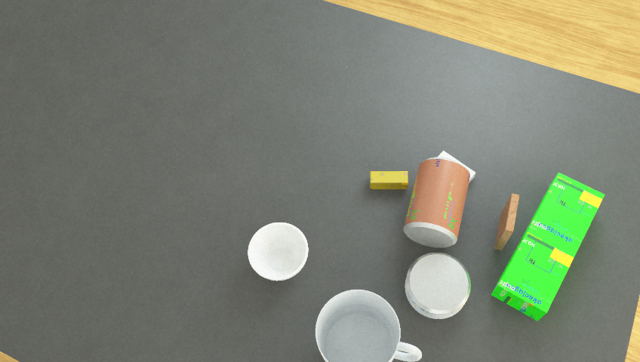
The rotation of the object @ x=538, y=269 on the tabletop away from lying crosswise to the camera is 57 deg.
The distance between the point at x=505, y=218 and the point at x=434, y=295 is 0.14 m.
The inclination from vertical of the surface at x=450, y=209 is 60 deg.
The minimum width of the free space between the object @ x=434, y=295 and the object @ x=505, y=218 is 0.06 m.
